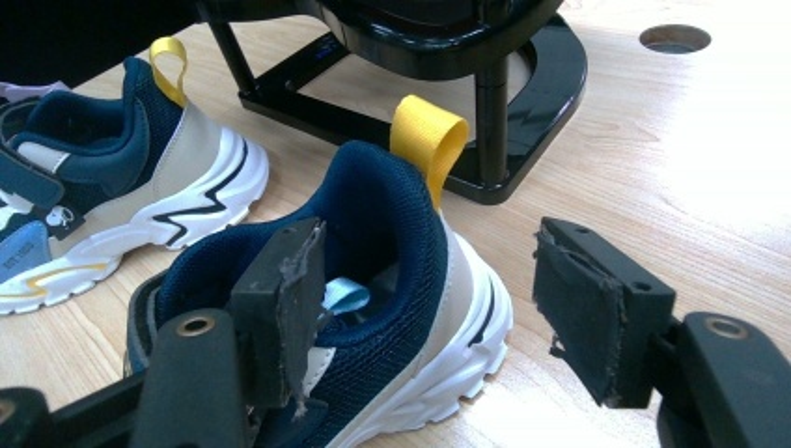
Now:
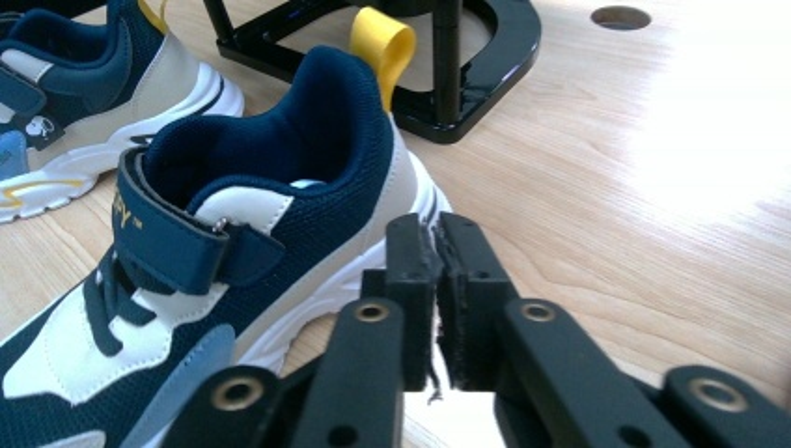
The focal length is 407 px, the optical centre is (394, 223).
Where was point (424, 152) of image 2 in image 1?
[468, 215]
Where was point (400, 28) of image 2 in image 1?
[454, 123]
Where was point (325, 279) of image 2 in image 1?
[373, 411]
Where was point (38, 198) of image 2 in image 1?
[62, 285]
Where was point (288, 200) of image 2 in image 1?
[329, 354]
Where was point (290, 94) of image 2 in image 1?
[321, 189]
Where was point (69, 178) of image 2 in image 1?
[93, 262]
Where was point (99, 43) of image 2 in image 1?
[117, 119]
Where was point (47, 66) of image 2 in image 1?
[64, 156]
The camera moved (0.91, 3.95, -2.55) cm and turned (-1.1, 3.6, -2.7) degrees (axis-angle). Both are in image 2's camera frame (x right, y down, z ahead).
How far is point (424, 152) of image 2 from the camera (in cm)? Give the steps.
In image 1: (468, 215)
Lens distortion: small
Without the rotation = (468, 215) rotated by (1.1, -3.6, 2.7) degrees = (442, 210)
Disparity in y = 210 - 152 = 58 px
Pixels from centre = 210 - 223 = -13 px
Depth = (focal length * move down - pixels from centre * move ahead) / disparity = (407 * 3.95 - (-13) * (-2.55)) / 58 = (1607.65 - 33.15) / 58 = 1574.5 / 58 = 27.1 cm
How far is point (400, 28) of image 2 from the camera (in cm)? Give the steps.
In image 1: (454, 123)
Lens distortion: small
Without the rotation = (454, 123) rotated by (1.1, -3.6, 2.7) degrees = (433, 118)
Disparity in y = 118 - 28 = 90 px
Pixels from centre = 118 - 223 = -105 px
Depth = (focal length * move down - pixels from centre * move ahead) / disparity = (407 * 3.95 - (-105) * (-2.55)) / 90 = (1607.65 - 267.75) / 90 = 1339.9 / 90 = 14.9 cm
